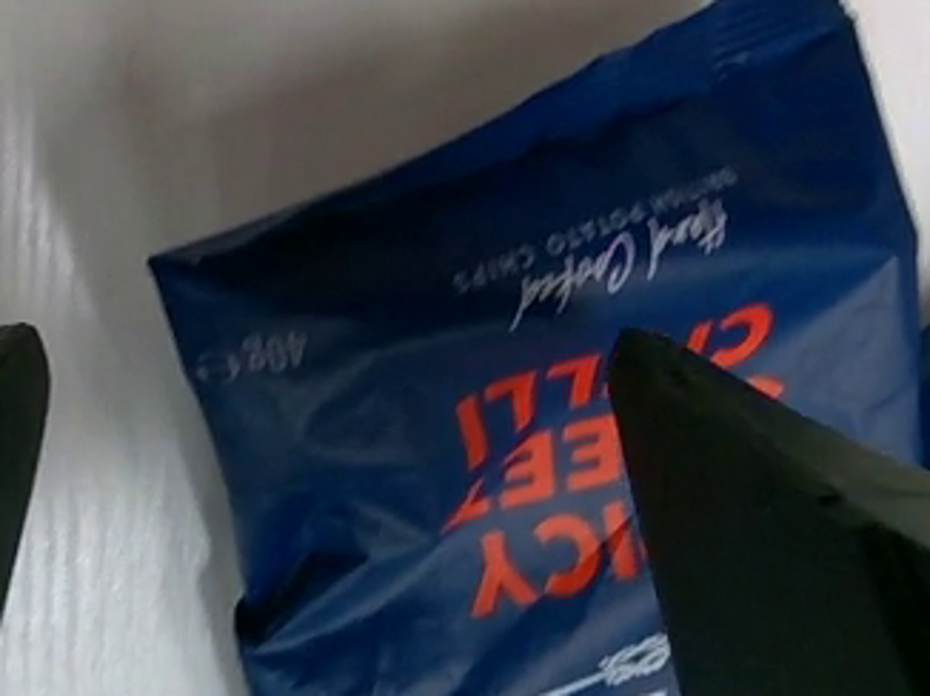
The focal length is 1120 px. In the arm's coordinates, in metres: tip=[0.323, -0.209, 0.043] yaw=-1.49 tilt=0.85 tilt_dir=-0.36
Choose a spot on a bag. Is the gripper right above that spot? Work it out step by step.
Bag: at (392, 340)
Where the gripper would land: (335, 365)
Gap right in the image ≈ 0.006 m
Gap up in the image ≈ 0.004 m
Image right, in the arm's axes = (cos(yaw), sin(yaw)) = (cos(-1.49), sin(-1.49)) = (0.081, -0.997)
Image up, in the arm's axes = (-sin(yaw), cos(yaw)) = (0.997, 0.081)
Move = gap right × image right + gap up × image up = 0.006 × (0.081, -0.997) + 0.004 × (0.997, 0.081) = (0.004, -0.006) m
New position = tip + move = (0.323, -0.209) + (0.004, -0.006) = (0.327, -0.215) m
Length of the move = √(0.004² + (-0.006)²) = 0.007 m
Lined up (within 0.02 m)? 0.007 < 0.02, so yes
